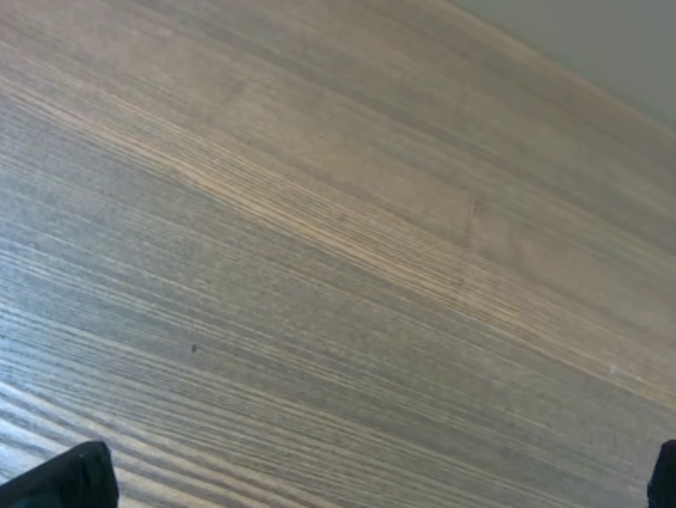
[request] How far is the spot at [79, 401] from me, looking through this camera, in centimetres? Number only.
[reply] 20.4
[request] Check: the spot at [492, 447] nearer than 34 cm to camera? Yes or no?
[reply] Yes
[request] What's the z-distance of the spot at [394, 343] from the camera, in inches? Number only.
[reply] 10.5
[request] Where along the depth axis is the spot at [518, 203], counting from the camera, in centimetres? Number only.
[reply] 37.7
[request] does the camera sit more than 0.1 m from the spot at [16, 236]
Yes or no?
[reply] Yes
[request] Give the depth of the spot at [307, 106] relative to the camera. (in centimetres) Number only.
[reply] 36.0
